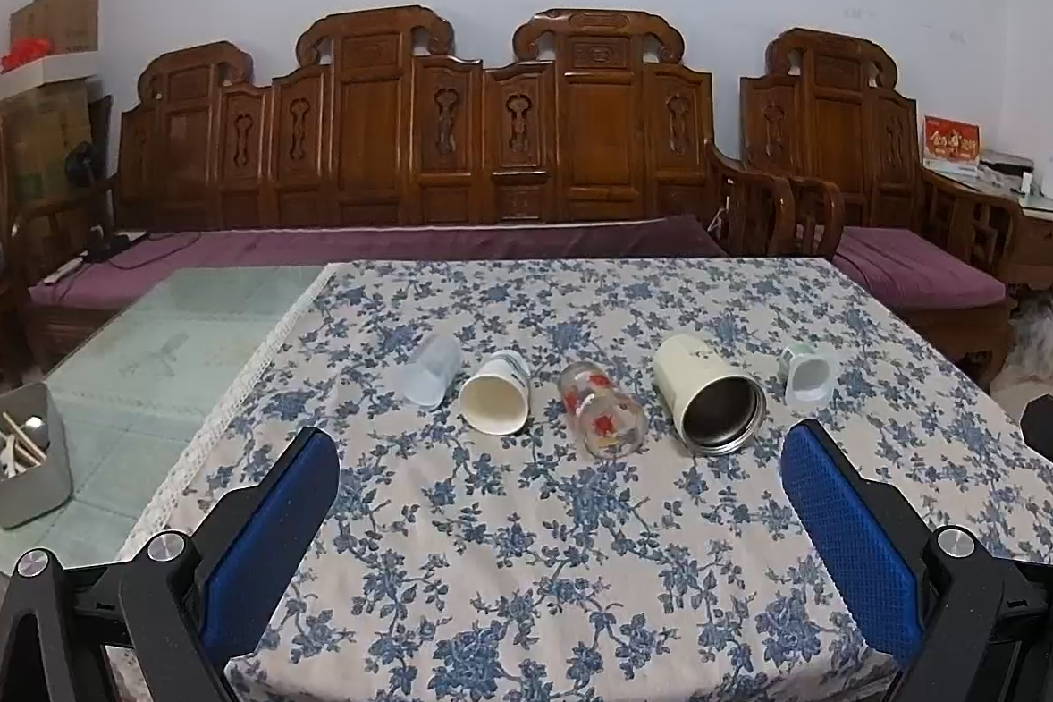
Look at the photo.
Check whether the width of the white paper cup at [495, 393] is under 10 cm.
yes
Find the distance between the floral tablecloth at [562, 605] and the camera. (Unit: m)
about 0.357 m
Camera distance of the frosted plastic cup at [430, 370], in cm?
about 58.4 cm
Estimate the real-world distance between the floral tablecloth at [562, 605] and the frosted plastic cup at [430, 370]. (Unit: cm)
about 30.4 cm
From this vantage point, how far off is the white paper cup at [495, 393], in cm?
about 54.3 cm
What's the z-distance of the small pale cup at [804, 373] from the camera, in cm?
about 58.7 cm
